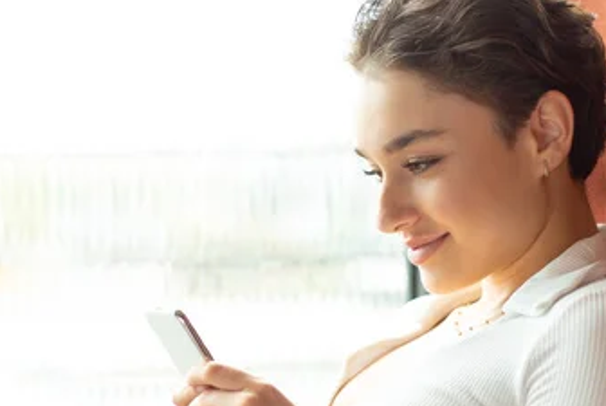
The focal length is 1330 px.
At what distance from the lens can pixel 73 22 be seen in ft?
6.54

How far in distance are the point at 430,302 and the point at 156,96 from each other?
0.68 metres

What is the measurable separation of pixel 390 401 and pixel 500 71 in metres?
0.34

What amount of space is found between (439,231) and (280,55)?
0.85m

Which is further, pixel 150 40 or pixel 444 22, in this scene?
pixel 150 40

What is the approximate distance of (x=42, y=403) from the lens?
2004 millimetres

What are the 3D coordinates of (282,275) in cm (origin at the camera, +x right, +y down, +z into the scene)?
(-3, 11, 209)

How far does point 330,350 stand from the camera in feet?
6.96

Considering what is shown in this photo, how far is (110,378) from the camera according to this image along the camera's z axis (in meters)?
2.03

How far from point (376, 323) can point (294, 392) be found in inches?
6.8

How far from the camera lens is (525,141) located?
1.28 metres

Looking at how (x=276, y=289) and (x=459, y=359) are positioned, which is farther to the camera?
(x=276, y=289)

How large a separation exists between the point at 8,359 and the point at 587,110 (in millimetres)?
1041

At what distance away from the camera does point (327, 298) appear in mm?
2117

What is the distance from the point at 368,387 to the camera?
4.76 ft

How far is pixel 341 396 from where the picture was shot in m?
1.50

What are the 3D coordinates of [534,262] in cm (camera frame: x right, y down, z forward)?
(23, 6, 132)

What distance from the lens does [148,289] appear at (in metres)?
2.04

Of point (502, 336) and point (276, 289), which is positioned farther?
point (276, 289)

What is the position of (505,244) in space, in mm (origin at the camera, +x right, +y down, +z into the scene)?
(198, 40, 1295)

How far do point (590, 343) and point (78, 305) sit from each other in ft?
3.42
